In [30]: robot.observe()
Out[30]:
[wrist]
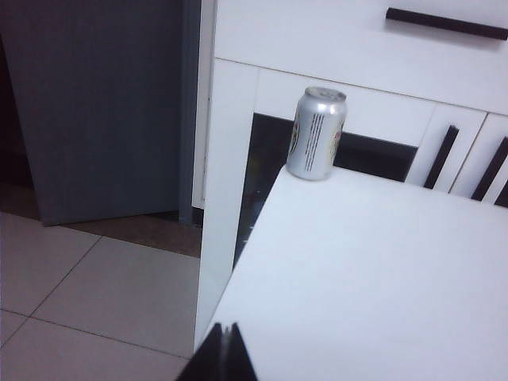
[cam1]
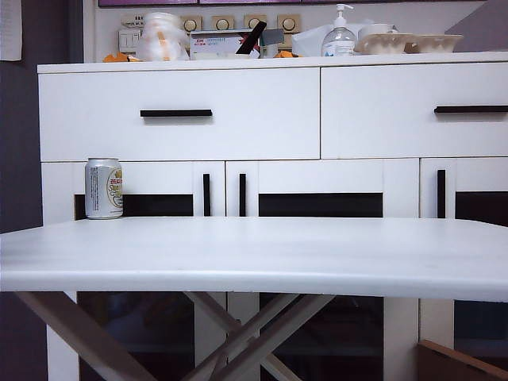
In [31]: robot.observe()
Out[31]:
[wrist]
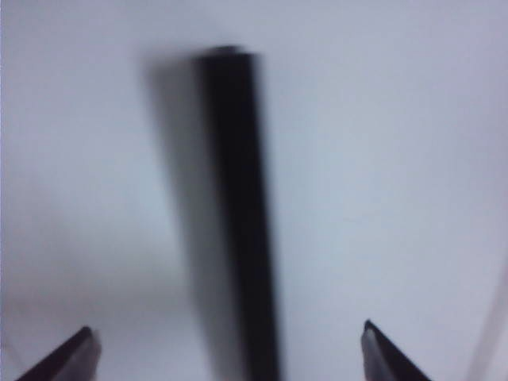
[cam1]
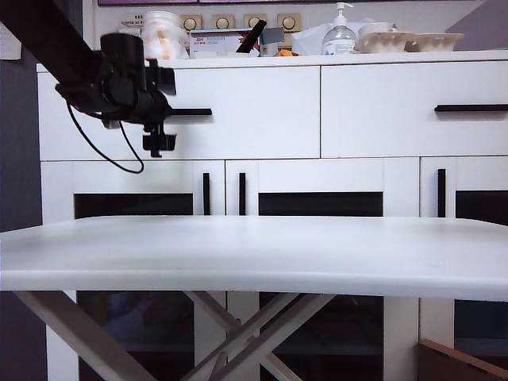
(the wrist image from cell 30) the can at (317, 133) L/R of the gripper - right
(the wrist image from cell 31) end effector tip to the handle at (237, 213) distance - 33 millimeters
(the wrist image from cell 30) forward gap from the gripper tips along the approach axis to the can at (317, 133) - 373 millimeters
